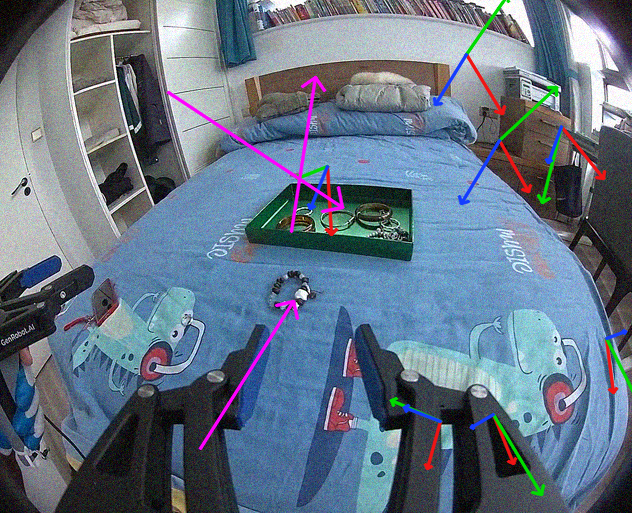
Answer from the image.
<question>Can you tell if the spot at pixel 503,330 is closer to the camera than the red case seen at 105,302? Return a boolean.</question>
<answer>True</answer>
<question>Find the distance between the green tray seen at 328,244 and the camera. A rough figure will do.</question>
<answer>395mm</answer>
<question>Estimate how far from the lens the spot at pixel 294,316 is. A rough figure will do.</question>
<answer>310mm</answer>
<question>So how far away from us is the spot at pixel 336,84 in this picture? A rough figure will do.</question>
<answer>1394mm</answer>
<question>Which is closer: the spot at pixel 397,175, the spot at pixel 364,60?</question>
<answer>The spot at pixel 397,175</answer>
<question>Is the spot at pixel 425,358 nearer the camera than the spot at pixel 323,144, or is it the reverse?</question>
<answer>The spot at pixel 425,358</answer>
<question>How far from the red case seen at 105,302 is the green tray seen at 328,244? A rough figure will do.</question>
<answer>510mm</answer>
